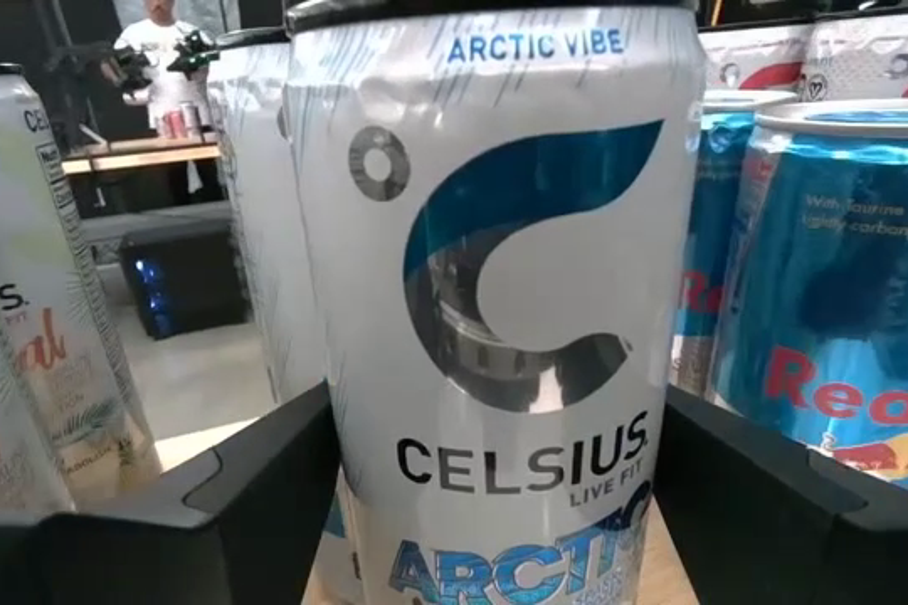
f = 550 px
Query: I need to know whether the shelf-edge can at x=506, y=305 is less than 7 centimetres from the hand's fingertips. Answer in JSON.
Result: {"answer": true}
